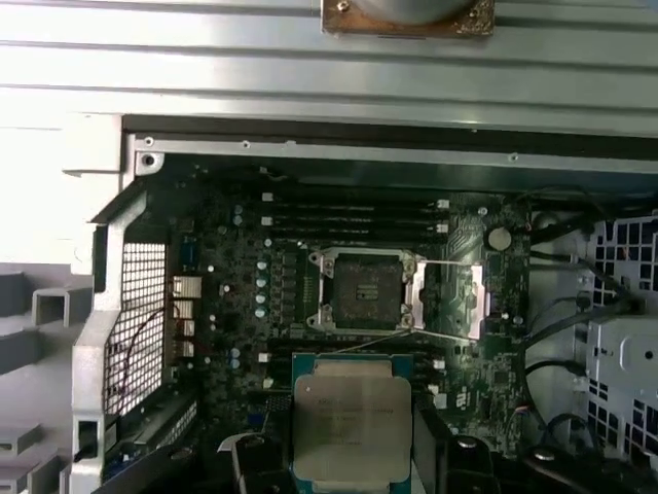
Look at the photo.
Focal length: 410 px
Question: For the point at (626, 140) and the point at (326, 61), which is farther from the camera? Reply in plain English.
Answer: Out of the point at (626, 140) and the point at (326, 61), the one further from the camera is the point at (326, 61).

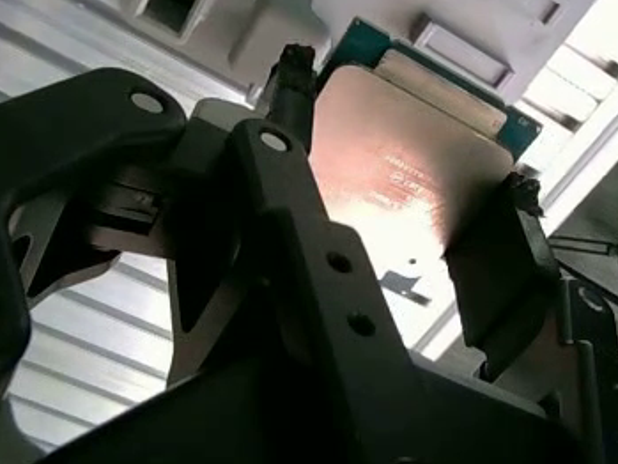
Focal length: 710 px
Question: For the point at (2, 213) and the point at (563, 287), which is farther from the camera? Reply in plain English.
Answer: Out of the point at (2, 213) and the point at (563, 287), the one further from the camera is the point at (563, 287).

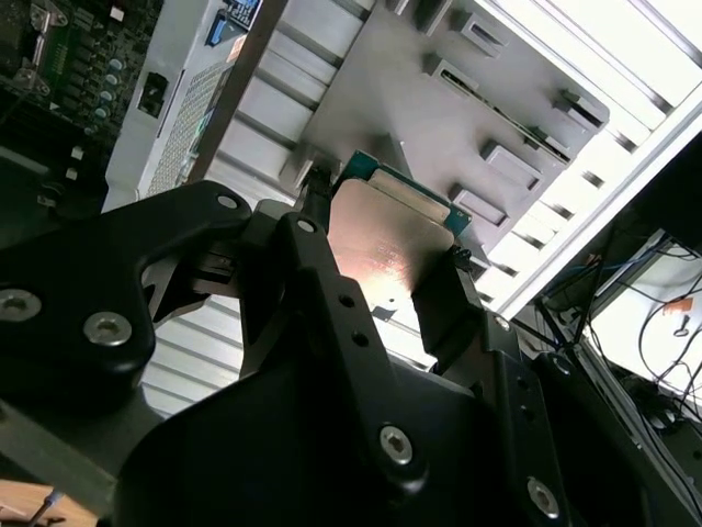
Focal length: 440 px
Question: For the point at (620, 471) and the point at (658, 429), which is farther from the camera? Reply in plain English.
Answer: Out of the point at (620, 471) and the point at (658, 429), the one further from the camera is the point at (658, 429).

